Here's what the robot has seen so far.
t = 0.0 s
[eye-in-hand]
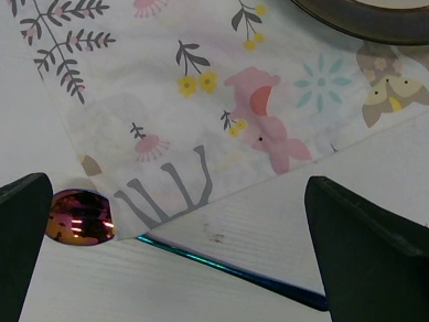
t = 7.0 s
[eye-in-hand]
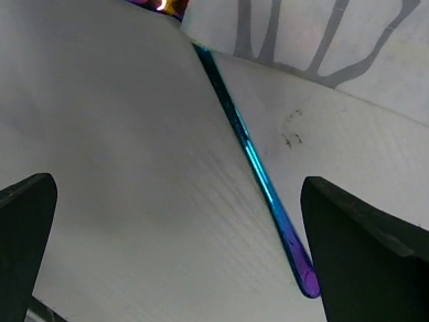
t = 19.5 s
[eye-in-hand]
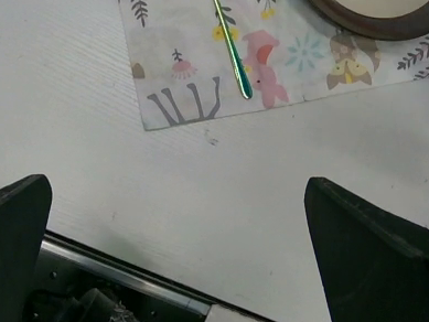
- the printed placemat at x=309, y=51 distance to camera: 43 cm.
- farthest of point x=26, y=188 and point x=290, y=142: Point x=290, y=142.
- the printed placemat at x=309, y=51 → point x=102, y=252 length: 28 cm.
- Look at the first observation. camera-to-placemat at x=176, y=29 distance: 29 cm.
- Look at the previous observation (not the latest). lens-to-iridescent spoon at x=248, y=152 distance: 17 cm.
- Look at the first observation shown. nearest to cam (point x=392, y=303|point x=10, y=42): Point x=392, y=303.
